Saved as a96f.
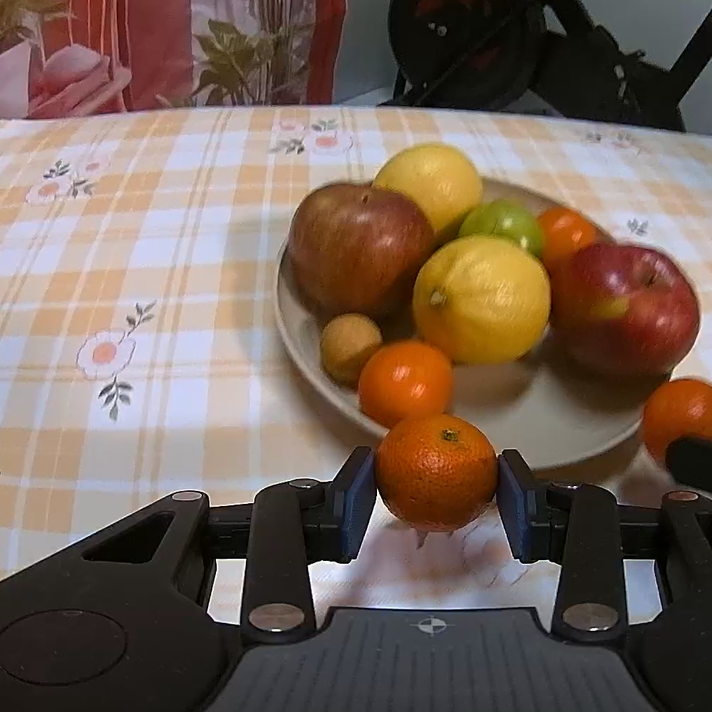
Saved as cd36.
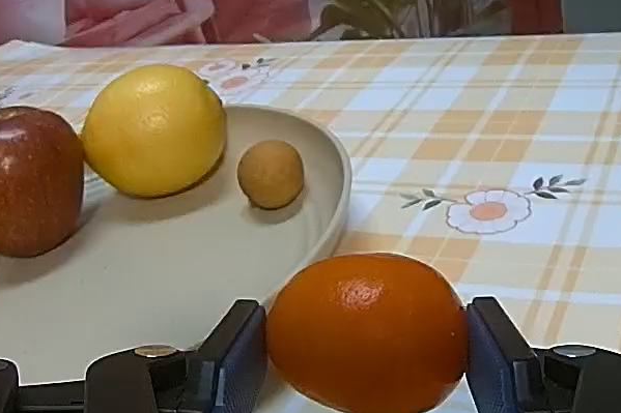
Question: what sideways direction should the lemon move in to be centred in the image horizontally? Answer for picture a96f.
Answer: Left.

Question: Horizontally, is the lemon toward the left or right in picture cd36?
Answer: Left.

